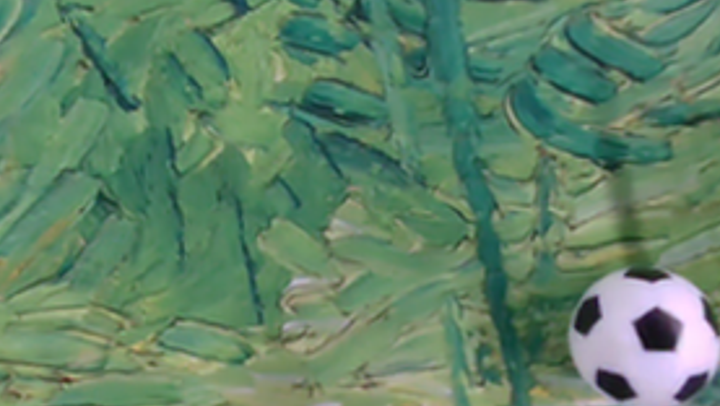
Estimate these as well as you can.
How far does the camera sit from pixel <557, 271>? (in mm) A rough figure will do.
318 millimetres
Kindly provide the distance between pixel <318, 261> and pixel <284, 373>. (in mm) A rough figure will do.
31 millimetres
is the camera less than 200 millimetres away from pixel <411, 344>
Yes or no?
no
How far into the scene is pixel <318, 261>, counting from the camera? (in mm) A rough figure will do.
309 millimetres
